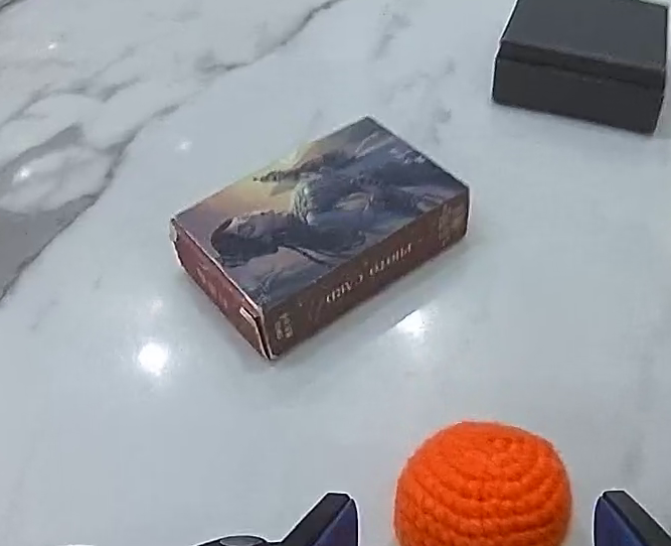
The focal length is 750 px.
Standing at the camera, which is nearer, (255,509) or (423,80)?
(255,509)

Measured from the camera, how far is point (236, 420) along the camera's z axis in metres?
0.221

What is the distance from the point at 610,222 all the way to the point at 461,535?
0.159 m

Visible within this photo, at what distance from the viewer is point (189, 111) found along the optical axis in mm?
334

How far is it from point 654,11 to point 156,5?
275mm

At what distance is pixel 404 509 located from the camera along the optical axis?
0.160 meters

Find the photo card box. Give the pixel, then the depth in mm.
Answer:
(323, 232), 239 mm

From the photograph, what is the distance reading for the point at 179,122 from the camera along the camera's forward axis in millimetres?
328

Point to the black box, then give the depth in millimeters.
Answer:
[584, 55], 289 millimeters

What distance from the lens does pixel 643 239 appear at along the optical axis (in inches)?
10.26

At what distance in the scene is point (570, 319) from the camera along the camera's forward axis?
0.237m

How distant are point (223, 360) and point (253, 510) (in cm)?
5.4

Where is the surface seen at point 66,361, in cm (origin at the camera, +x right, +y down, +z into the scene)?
(-9.2, 2.8, 24.2)

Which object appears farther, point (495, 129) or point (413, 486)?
point (495, 129)

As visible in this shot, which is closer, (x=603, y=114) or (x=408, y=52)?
(x=603, y=114)

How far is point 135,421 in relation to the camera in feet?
0.735

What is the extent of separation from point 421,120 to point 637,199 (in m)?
0.098

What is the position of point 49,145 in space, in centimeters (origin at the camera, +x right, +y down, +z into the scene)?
(-13.4, -5.9, 32.8)

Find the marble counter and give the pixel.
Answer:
[76, 222]

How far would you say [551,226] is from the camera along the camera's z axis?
267mm
